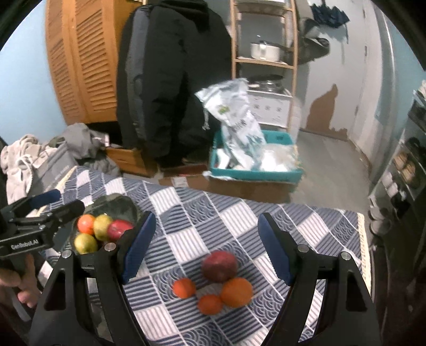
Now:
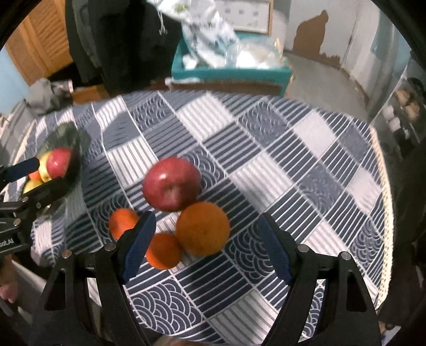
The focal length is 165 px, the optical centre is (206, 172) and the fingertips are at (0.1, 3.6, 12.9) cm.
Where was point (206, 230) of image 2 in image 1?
[238, 292]
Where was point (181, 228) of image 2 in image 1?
[224, 292]
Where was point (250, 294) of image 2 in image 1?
[262, 331]
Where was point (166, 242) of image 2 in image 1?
[214, 300]
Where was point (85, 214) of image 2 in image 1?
[147, 276]
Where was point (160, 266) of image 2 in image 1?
[207, 313]
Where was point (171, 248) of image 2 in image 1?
[216, 304]
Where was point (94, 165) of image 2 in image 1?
[155, 242]
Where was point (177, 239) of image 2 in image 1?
[221, 299]
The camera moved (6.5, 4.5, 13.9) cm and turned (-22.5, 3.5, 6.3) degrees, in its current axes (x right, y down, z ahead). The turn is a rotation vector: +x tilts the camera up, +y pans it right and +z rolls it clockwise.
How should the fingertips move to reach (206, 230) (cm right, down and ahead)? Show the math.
In image 1: (238, 292)
Lens distortion: too large to triangulate
Depth by eye: about 16.4 cm
Right of the camera: about 0.1 cm
Down from the camera: about 6.1 cm
From the fingertips = (right, down, depth) - fingertips = (0.1, 6.1, 16.4) - (0.1, 3.6, 12.9) = (0.0, 2.5, 3.5) cm
Would closing now pinch that exact spot? no
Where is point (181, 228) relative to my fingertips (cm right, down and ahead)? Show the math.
In image 1: (224, 292)
Lens distortion: too large to triangulate
Depth by eye: about 16.8 cm
Right of the camera: about -2.6 cm
Down from the camera: about 6.0 cm
From the fingertips = (right, down, depth) - fingertips = (-2.6, 6.0, 16.8) - (0.1, 3.6, 12.9) = (-2.7, 2.4, 3.9) cm
Would closing now pinch that exact spot? no
